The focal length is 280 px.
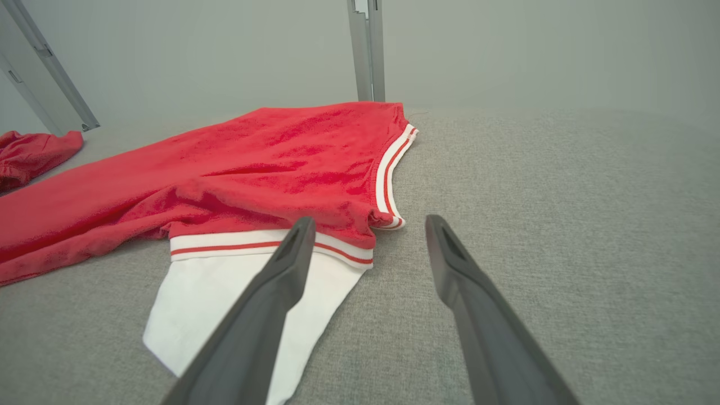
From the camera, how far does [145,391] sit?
0.152 metres

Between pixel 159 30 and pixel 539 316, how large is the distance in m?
0.982

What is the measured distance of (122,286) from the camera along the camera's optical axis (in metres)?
0.203

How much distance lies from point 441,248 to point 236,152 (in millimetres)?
285

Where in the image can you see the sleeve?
(225, 297)

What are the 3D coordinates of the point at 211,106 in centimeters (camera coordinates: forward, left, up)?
(82.1, 44.9, 29.0)

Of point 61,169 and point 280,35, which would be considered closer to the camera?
point 61,169

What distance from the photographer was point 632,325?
0.491 feet

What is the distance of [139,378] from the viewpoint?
0.515ft

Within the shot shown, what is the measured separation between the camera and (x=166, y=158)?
0.995ft

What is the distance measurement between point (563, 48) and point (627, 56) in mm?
130

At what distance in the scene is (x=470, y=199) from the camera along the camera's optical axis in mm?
232

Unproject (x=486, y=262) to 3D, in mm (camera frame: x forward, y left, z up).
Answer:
(186, -84, -40)

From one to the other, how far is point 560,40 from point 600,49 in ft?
0.278

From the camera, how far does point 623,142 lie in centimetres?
29.0

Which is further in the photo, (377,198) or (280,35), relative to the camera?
(280,35)

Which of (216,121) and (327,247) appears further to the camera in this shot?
(216,121)

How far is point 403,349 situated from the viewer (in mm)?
153
